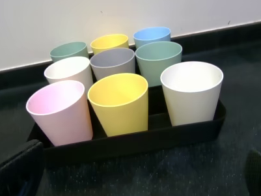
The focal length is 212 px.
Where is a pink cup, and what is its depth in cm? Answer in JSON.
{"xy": [62, 113], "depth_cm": 24.5}
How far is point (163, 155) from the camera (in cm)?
27.4
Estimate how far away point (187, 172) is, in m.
0.249
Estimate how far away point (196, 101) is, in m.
0.244
